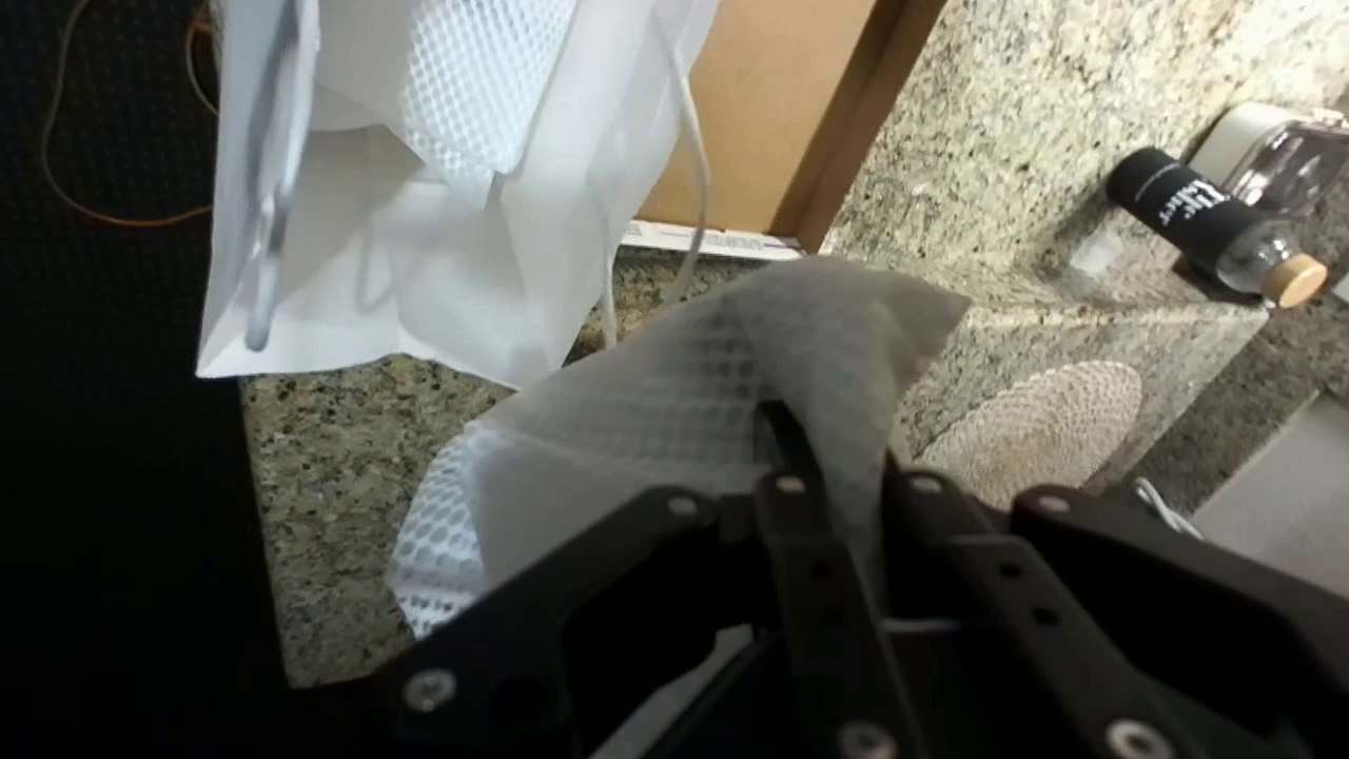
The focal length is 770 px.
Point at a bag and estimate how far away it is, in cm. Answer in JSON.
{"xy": [442, 275], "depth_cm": 36.9}
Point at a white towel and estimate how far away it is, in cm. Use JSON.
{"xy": [676, 390], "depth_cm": 17.2}
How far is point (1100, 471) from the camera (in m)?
1.116
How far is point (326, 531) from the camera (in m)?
0.657
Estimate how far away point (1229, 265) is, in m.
0.765
